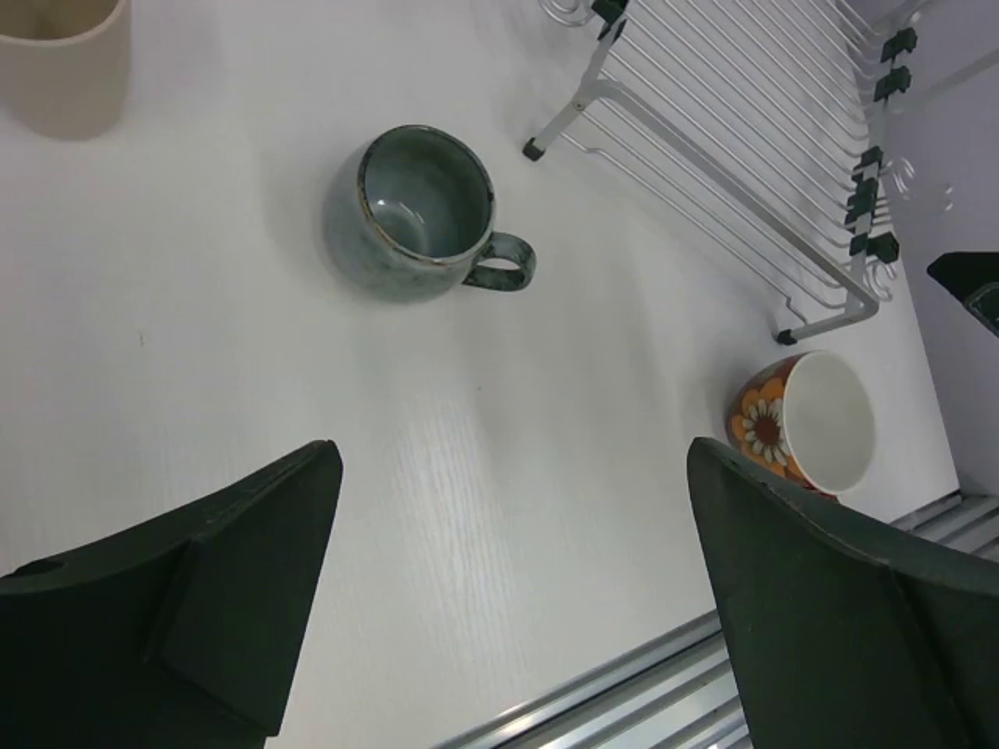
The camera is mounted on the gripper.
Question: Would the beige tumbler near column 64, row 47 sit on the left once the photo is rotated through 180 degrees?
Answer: no

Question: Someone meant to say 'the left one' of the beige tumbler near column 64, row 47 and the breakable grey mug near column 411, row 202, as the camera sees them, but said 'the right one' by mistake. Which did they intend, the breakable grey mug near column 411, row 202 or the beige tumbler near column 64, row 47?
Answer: the beige tumbler

